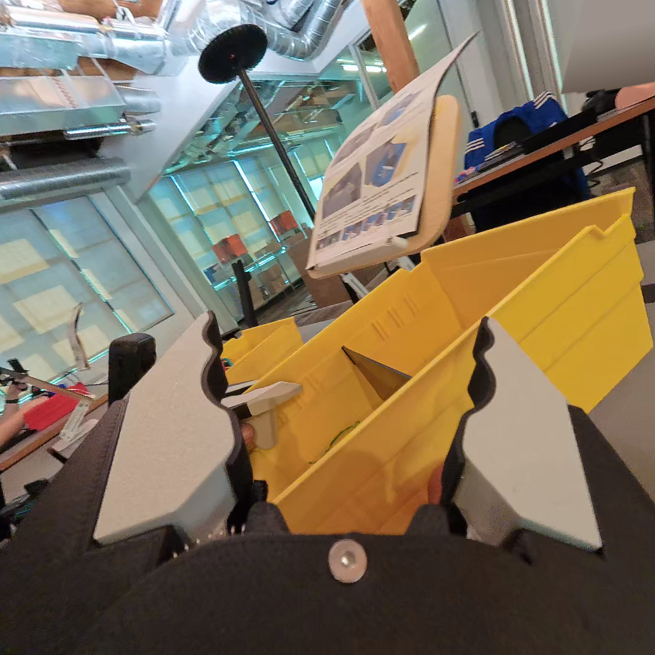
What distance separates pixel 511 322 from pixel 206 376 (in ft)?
0.46

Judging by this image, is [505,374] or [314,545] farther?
[505,374]

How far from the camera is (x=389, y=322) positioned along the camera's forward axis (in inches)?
13.72

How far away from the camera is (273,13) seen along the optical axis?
317.0cm

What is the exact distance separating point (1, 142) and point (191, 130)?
1.81 metres

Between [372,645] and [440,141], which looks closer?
[372,645]

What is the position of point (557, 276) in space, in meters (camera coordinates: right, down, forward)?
(0.118, -0.025, 0.158)

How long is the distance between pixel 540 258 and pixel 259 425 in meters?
0.28

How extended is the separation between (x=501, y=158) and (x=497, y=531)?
1.93 metres

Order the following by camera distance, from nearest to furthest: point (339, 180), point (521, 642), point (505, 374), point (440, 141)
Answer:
point (521, 642) → point (505, 374) → point (440, 141) → point (339, 180)

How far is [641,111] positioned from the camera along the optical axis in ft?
3.56

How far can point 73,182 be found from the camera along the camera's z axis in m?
4.27

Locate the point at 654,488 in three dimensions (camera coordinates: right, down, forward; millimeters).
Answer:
(216, 107, 192)

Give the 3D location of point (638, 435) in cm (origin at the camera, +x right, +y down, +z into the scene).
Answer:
(23.9, 8.4, 22.6)

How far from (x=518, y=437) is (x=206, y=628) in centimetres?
6.9

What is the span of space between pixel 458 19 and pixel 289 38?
1.58m

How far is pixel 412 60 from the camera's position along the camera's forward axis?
91.27 inches

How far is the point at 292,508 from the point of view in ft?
0.44

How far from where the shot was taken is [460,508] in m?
0.07

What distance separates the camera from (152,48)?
2.94m

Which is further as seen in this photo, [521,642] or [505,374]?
[505,374]

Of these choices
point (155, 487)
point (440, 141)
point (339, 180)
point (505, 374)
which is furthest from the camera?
point (339, 180)

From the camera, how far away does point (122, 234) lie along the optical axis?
17.022 feet
